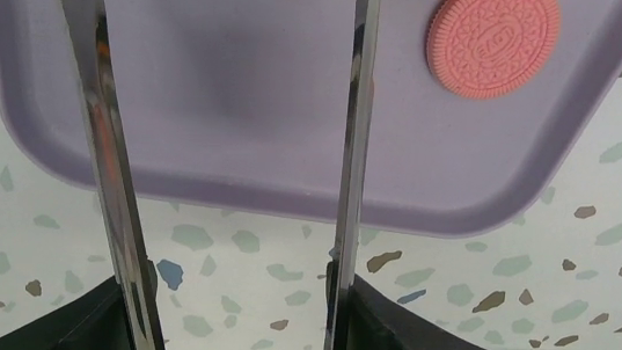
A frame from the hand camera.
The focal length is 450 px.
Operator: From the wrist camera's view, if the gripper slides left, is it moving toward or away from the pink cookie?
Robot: Away from.
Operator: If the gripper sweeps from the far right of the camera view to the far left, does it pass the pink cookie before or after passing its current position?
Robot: Before.
